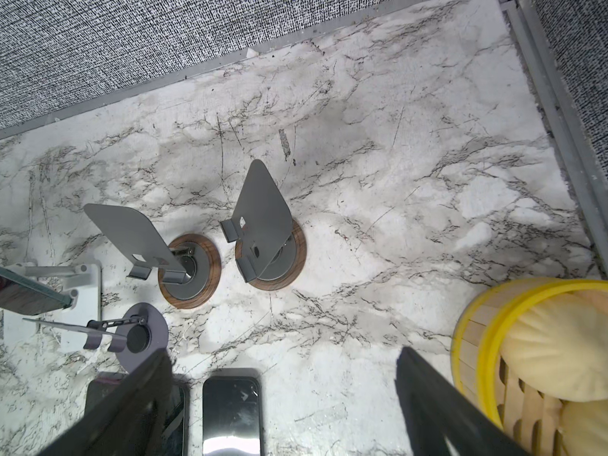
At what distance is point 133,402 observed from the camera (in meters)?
0.070

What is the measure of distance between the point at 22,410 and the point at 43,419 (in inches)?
1.69

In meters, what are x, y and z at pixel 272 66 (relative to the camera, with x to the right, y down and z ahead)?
(-0.050, -0.230, 0.381)

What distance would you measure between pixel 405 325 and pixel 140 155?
0.445 metres

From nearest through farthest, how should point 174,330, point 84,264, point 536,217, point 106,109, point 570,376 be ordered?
1. point 570,376
2. point 536,217
3. point 174,330
4. point 84,264
5. point 106,109

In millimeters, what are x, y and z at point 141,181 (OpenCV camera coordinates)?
(-261, -69, 386)

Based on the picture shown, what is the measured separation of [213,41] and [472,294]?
0.490m

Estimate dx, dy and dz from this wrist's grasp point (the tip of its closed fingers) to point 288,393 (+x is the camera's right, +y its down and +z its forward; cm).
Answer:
(-1.2, 12.8, 20.0)

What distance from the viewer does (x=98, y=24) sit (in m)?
0.351

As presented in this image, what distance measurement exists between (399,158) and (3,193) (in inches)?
27.57

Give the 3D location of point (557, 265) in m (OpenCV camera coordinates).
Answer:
(0.253, 0.035, 0.280)

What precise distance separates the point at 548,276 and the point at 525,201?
7.5 centimetres

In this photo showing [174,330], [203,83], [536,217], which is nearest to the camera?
[536,217]

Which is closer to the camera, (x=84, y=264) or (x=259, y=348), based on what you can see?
(x=259, y=348)

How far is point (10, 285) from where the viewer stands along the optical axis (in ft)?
0.849

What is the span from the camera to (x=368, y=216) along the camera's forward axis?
31.8 centimetres

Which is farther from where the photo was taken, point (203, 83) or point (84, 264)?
point (203, 83)

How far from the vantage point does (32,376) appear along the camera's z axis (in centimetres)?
35.3

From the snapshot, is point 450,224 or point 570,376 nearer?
point 570,376

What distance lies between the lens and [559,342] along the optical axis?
0.681ft

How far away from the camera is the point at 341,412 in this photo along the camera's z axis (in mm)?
285

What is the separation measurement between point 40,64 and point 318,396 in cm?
63.8

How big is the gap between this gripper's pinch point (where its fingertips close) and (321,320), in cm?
21.7

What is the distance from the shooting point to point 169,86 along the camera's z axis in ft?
1.351

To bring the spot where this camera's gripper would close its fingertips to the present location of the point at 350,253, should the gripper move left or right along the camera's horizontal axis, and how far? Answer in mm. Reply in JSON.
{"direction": "right", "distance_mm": 62}

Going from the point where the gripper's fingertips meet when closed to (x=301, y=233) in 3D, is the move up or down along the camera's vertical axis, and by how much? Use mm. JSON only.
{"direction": "up", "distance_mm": 42}

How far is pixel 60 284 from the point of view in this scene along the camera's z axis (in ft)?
1.238
